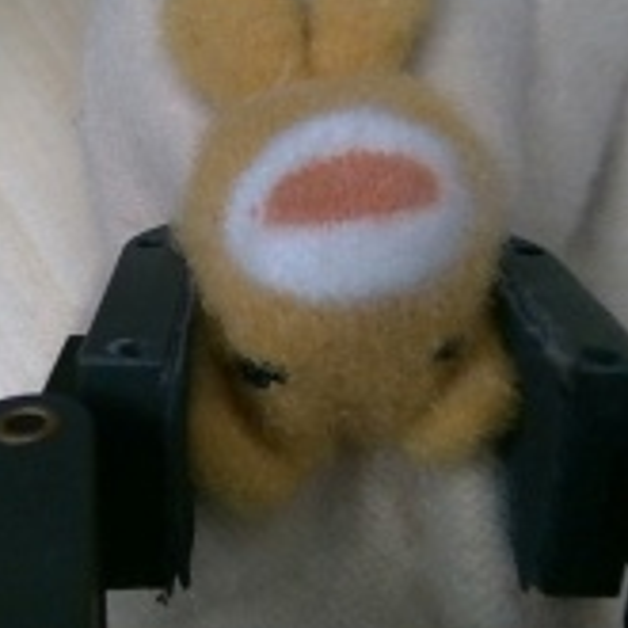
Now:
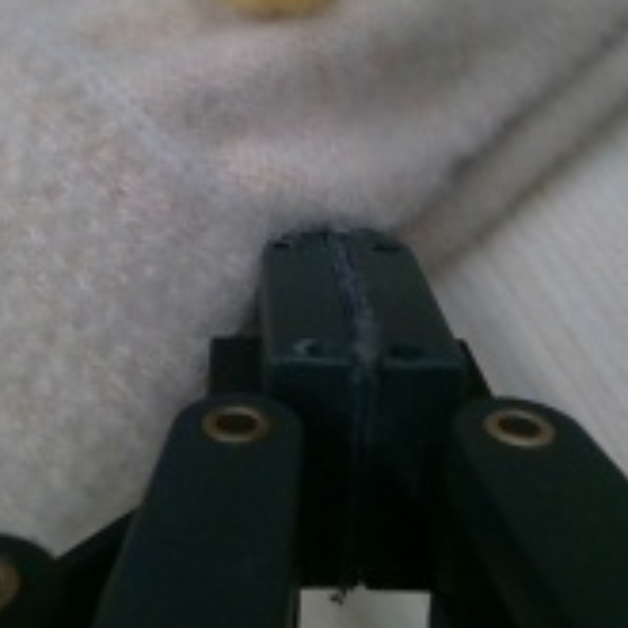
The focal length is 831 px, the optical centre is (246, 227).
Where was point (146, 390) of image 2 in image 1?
out of view
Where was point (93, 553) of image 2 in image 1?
on the gripper
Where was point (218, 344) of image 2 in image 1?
on the gripper
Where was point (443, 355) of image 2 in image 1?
on the gripper
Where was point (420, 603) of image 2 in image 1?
out of view
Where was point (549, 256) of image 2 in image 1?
out of view
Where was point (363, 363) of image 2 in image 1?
on the gripper
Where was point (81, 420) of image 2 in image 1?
out of view
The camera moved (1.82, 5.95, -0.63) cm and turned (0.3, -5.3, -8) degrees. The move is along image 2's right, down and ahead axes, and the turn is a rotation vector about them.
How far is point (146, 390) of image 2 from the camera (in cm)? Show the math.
Match in image 1: out of view, so can't triangulate
Depth by eye ≈ 9.2 cm
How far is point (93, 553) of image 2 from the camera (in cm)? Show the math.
Match in image 1: it moves with the camera, so can't triangulate
Depth by eye ≈ 6.3 cm
